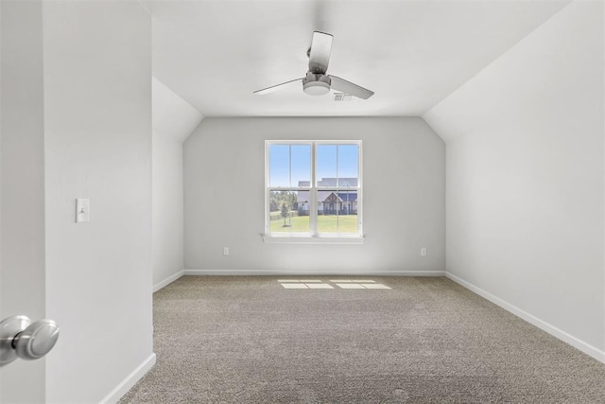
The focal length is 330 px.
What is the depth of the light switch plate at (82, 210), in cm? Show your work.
Endpoints: (82, 198), (82, 222)
Real size ≈ 12.3 cm
Apparent size = 222 - 198 = 24 px
Depth = focal length × real size / apparent size = 330 × 12.3 / 24 = 169.1 cm
